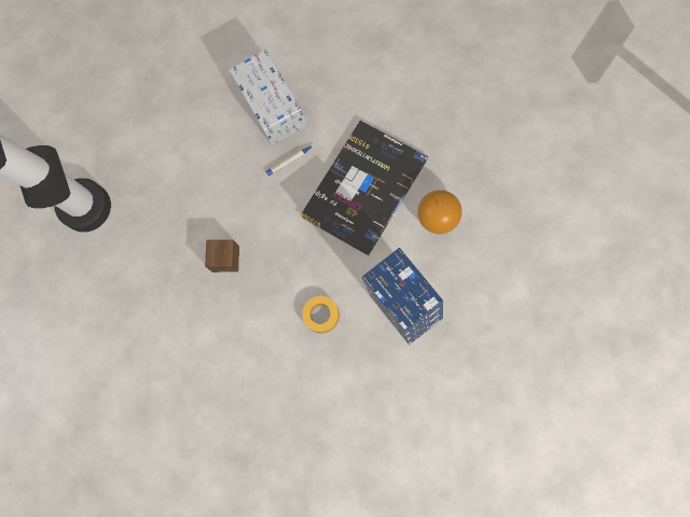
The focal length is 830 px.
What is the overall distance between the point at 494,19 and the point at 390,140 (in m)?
0.271

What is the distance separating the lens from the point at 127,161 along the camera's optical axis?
4.526 feet

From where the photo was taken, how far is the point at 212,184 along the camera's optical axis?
1353mm

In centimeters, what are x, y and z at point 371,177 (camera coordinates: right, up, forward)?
(4.2, 12.9, 131.3)

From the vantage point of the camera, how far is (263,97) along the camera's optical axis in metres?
1.304

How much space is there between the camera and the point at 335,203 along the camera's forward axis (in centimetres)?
131.0

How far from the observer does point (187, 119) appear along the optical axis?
1385 mm

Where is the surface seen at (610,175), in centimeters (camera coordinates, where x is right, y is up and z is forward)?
(41.3, 13.0, 128.3)

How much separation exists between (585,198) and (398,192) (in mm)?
290

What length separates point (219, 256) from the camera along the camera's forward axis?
4.197 feet

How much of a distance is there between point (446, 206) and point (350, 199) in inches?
6.33

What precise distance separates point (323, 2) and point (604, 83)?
48.4 centimetres

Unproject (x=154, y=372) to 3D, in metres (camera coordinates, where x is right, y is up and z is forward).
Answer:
(-0.298, -0.178, 1.294)

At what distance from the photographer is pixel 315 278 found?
129.8 centimetres

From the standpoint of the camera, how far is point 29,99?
4.678 feet

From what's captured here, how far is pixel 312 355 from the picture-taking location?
1.272m
